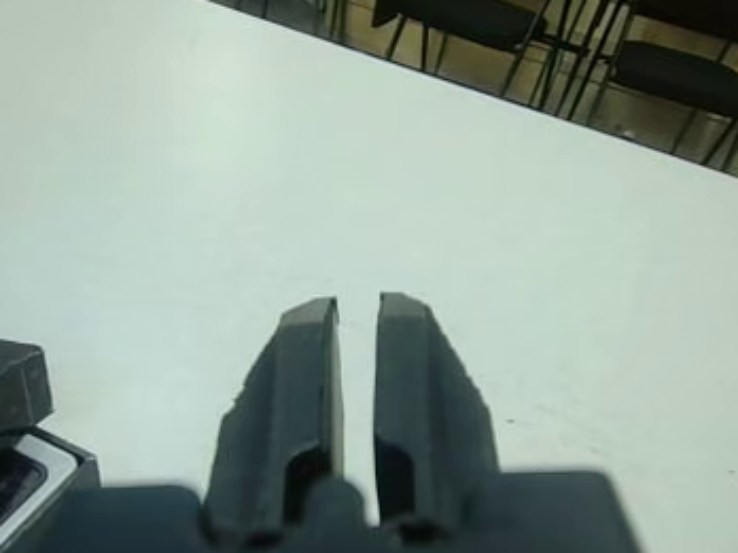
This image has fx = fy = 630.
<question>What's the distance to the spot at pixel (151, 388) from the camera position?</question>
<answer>That's 254mm.</answer>
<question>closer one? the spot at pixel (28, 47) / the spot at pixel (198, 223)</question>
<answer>It's the spot at pixel (198, 223).</answer>
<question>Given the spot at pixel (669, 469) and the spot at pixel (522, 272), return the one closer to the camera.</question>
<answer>The spot at pixel (669, 469) is nearer.</answer>
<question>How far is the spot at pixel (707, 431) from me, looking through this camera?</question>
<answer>I'd say 300mm.</answer>
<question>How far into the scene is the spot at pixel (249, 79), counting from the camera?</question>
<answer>It's about 544mm away.</answer>
